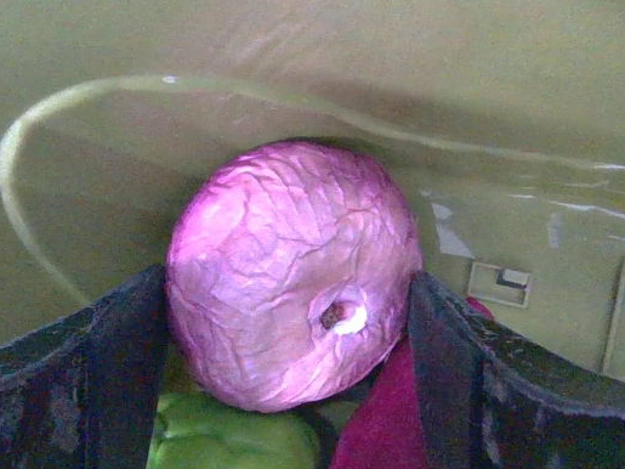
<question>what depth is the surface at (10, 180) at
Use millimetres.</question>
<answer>Roughly 105 millimetres.</answer>
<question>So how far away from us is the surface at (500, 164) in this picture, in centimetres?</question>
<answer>Roughly 14.2 centimetres from the viewpoint.</answer>
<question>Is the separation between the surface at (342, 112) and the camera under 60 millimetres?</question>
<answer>no</answer>
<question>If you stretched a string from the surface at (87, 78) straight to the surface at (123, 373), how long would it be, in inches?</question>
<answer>I'd say 2.2 inches.</answer>
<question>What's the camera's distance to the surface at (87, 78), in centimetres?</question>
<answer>The surface at (87, 78) sits about 9.3 centimetres away.</answer>
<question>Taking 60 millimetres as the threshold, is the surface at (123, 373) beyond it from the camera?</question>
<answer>yes</answer>
